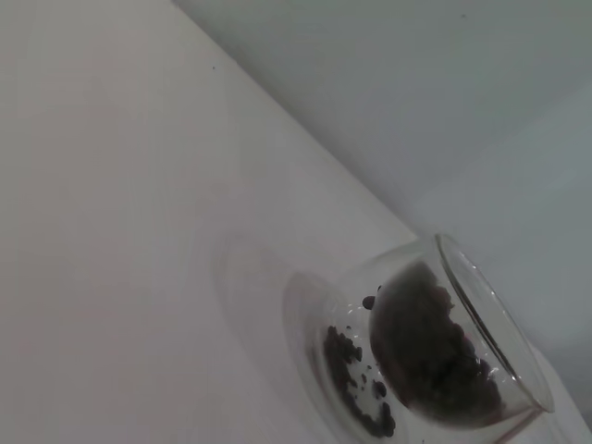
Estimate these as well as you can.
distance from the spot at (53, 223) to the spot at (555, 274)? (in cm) approx 73.7 cm
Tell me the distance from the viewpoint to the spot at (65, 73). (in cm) Around 23.0 cm.
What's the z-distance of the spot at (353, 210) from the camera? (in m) Close to 0.474 m.
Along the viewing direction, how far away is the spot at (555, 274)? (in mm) It's about 769 mm away.
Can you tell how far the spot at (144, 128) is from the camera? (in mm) Estimated at 258 mm.
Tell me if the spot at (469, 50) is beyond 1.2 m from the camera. no
